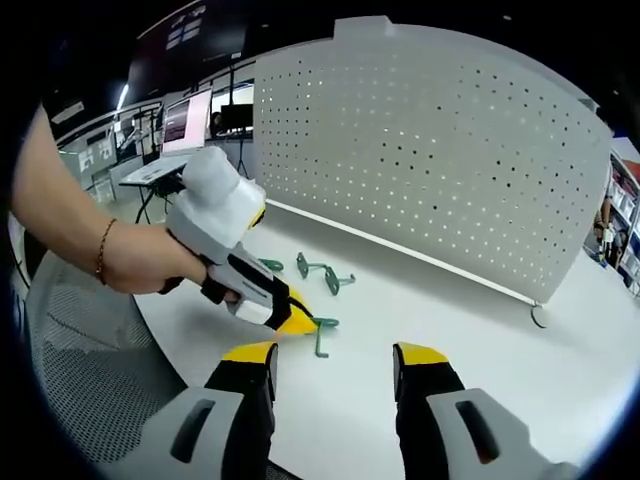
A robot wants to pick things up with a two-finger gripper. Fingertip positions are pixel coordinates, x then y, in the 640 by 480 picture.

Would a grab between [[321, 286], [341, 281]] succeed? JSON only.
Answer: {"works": true}

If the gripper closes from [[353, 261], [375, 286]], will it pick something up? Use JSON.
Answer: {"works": false, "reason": "misses"}

